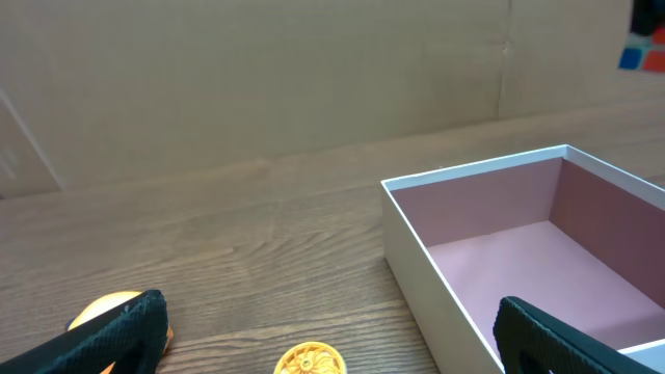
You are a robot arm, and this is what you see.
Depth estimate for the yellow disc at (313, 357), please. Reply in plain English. 23.9 centimetres, roughly.
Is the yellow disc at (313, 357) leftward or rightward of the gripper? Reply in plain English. Left, no doubt.
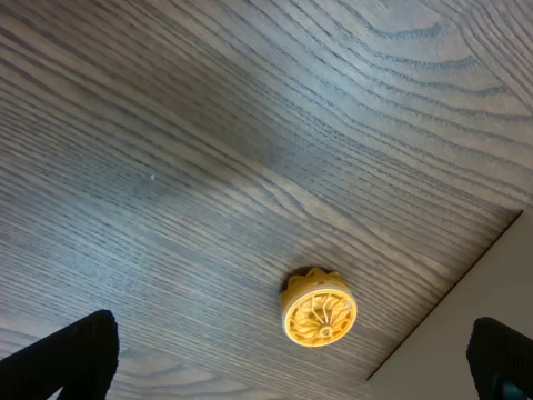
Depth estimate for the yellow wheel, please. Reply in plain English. 23.5 centimetres, roughly.
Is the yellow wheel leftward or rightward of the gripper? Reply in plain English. Right, no doubt.
